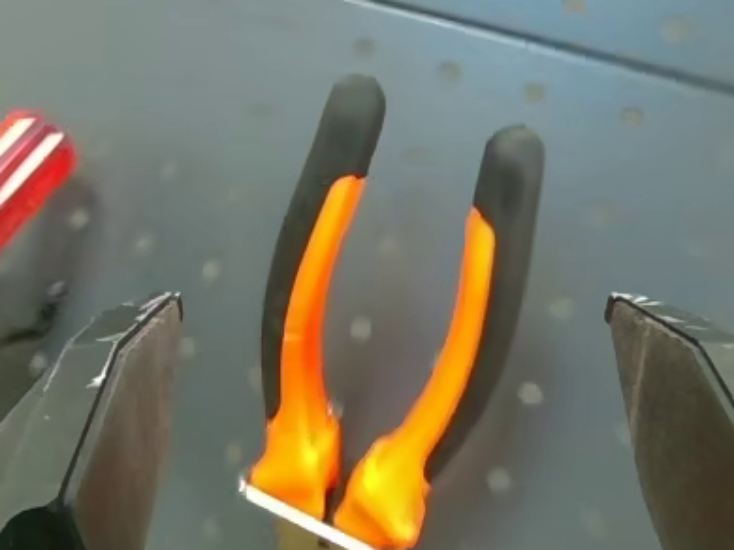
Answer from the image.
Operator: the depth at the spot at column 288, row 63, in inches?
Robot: 8.4 in
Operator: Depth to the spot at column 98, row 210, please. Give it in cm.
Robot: 23.1 cm
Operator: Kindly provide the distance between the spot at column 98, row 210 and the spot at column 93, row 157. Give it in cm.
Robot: 1.7 cm
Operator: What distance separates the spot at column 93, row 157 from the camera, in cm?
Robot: 23.2 cm
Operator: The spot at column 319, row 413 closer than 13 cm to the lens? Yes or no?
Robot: no
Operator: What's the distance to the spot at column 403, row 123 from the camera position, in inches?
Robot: 8.0 in
